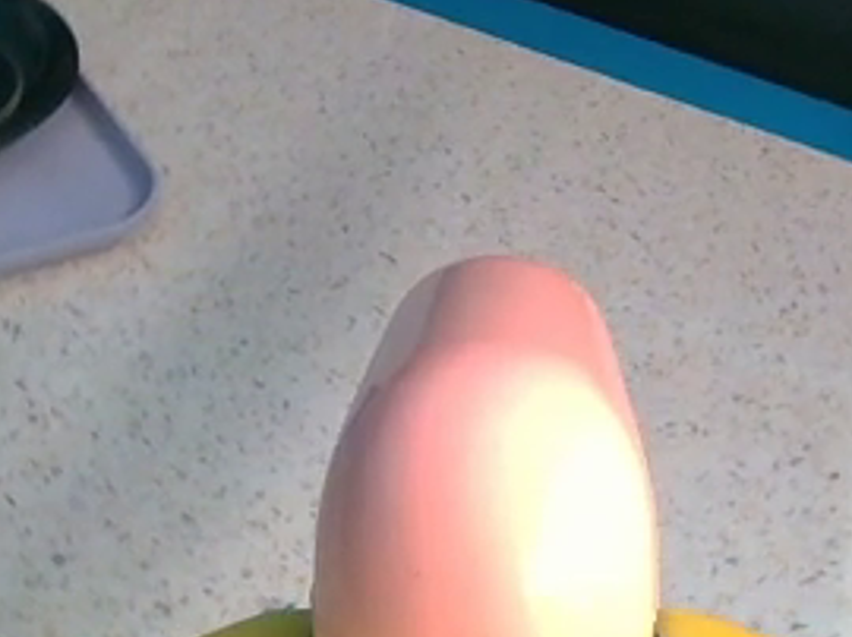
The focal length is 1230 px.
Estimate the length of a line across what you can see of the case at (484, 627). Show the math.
Actual span ≈ 2.0 cm
Endpoints: (317, 627), (654, 627)
Span in the image = 654 − 317 = 337 px
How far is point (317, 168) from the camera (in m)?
0.56
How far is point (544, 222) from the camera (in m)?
0.56
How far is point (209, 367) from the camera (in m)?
0.45
